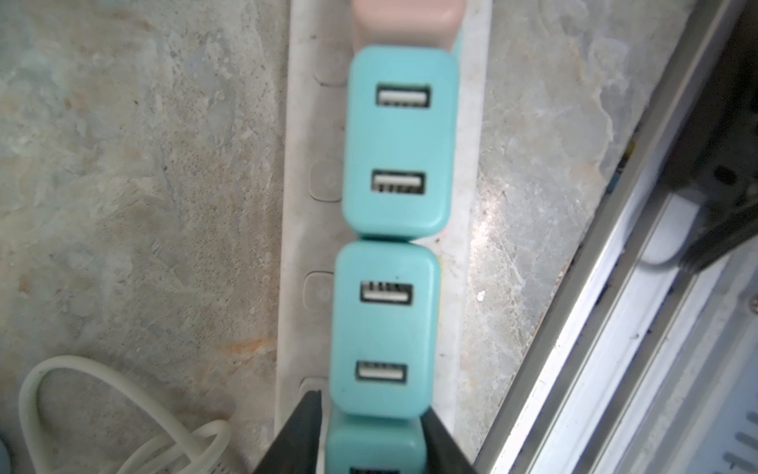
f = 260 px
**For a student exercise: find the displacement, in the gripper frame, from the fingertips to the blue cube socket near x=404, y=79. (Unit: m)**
0.009 to the right, then 0.093 up, then 0.008 forward

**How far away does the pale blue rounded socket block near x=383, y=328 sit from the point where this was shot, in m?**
0.063

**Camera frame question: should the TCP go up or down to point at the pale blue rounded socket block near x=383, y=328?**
up

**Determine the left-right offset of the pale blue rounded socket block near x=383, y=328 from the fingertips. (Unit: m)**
0.005 to the right

